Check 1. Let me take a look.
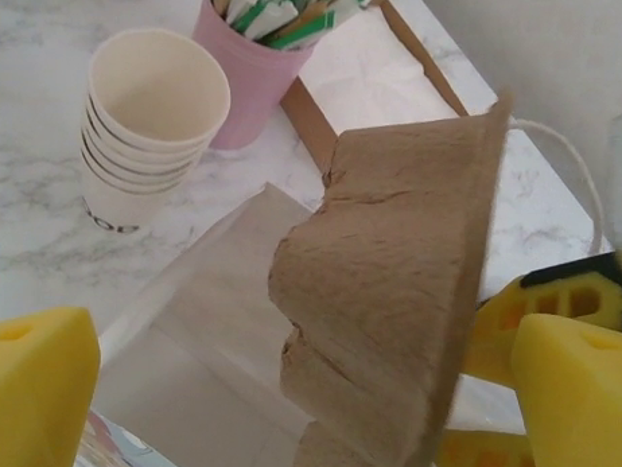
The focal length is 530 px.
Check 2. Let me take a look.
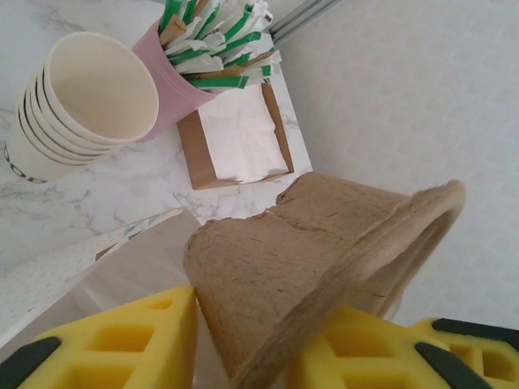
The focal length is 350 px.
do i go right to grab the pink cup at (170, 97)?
No.

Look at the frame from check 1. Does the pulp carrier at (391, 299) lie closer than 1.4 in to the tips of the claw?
Yes.

